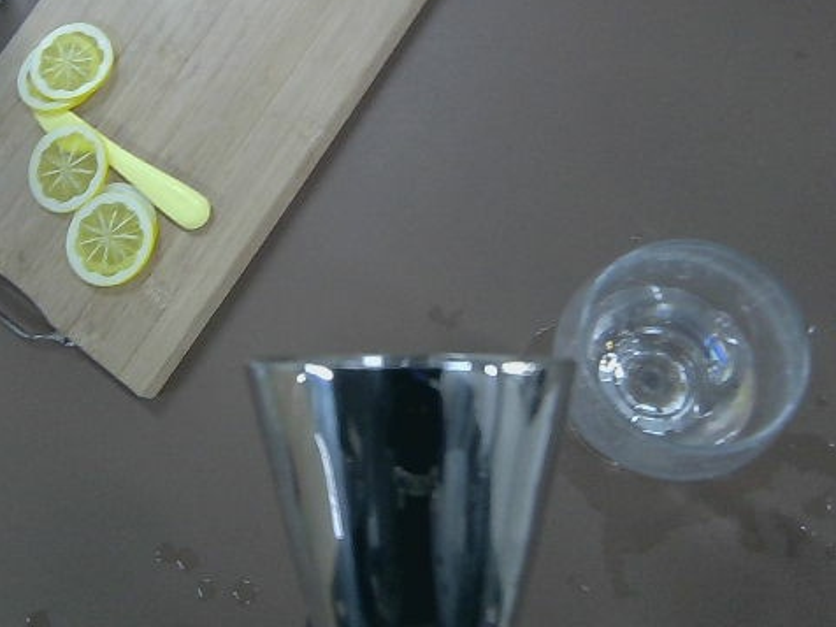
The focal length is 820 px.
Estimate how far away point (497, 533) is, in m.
0.142
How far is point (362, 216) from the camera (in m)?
0.489
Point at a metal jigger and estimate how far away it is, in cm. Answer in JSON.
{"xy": [413, 461], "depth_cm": 13.7}
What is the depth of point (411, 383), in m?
0.136
